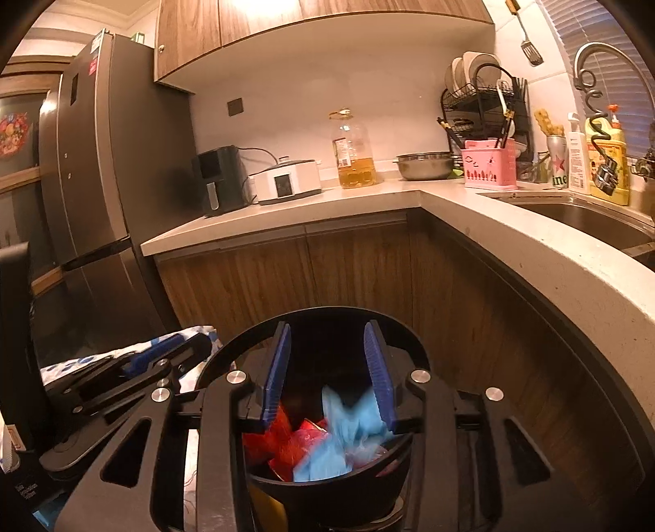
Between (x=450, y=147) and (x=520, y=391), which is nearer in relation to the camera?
(x=520, y=391)

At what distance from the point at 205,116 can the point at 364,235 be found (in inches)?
44.69

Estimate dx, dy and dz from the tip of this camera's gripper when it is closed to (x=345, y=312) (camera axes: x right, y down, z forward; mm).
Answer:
(22, 16, 173)

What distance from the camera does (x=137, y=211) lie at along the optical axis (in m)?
0.755

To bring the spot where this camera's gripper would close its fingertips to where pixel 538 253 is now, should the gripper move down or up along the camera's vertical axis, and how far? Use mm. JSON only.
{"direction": "up", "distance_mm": 50}

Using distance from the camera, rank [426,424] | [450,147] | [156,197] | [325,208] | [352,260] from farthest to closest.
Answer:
[450,147] → [156,197] → [352,260] → [325,208] → [426,424]

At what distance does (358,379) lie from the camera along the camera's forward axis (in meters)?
0.315

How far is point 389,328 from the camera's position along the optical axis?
268mm

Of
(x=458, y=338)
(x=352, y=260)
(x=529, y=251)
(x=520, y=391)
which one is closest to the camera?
(x=529, y=251)

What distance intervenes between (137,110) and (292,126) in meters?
0.750

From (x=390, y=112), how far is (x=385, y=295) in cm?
88.7

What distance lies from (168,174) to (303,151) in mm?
655

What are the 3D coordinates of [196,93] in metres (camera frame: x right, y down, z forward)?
(-0.732, -0.988, 1.034)

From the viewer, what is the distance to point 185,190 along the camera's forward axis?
1065 millimetres

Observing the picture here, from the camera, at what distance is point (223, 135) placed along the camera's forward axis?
112.8 cm

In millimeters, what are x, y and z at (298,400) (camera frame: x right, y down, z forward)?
(-40, 187, 323)

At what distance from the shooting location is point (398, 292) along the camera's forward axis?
768mm

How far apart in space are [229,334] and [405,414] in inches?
36.77

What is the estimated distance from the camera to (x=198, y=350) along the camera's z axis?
0.144m

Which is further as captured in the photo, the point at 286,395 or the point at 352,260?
the point at 352,260

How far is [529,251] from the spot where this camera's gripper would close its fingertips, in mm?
216

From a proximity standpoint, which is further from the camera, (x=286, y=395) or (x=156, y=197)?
(x=156, y=197)

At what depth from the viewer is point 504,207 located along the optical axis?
12.83 inches

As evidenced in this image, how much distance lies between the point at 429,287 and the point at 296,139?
3.001 ft

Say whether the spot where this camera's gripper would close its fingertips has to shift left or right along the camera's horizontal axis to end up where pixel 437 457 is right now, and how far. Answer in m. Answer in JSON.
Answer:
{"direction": "right", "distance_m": 0.028}

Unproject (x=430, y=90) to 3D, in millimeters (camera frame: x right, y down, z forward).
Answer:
(520, -891, 954)

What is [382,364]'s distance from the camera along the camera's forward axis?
9.5 cm
